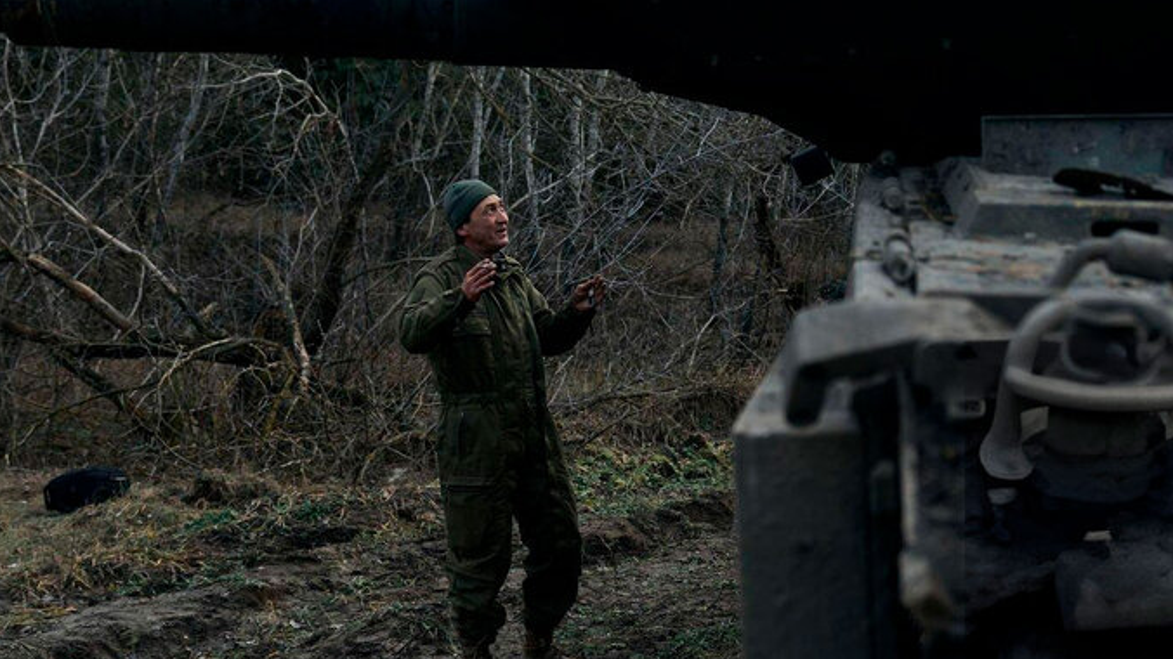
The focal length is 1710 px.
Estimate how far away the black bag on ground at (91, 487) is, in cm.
710.5
